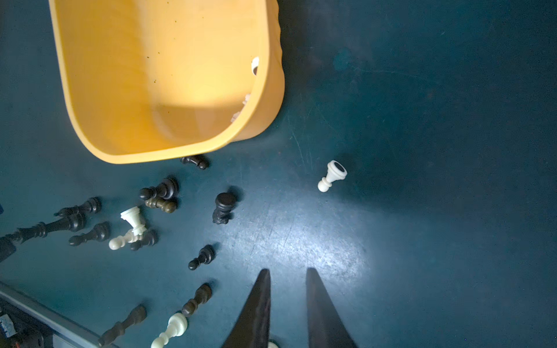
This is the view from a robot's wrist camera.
<question>Tell me the sideways offset of the yellow storage box at pixel (159, 80) relative to the end effector. Roughly is fine.</question>
<answer>12 cm left.</answer>
<question>Find the distance between the white pawn at pixel (337, 173) and the camera. Roughly is fine.</question>
<answer>15 cm.</answer>
<question>what's the side-to-side gap from the fingers to the white pawn at pixel (337, 173)
Roughly is fine.</question>
<answer>4 cm right.</answer>
